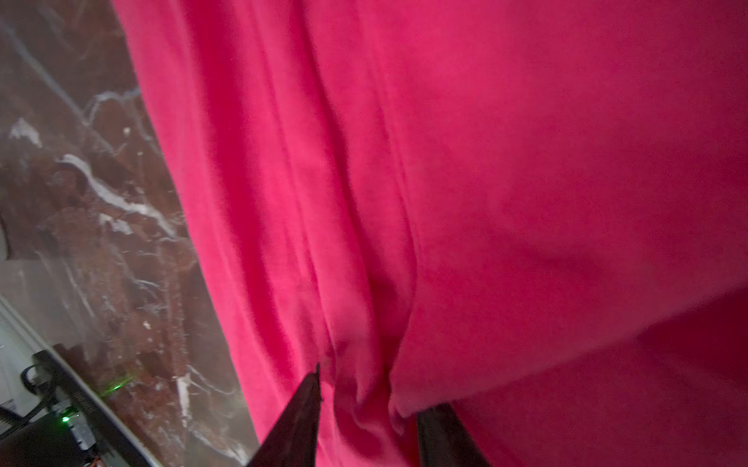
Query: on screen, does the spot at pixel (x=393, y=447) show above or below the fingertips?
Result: Below.
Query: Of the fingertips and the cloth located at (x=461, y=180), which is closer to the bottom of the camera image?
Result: The fingertips.
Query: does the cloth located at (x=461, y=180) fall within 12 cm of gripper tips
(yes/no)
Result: Yes.
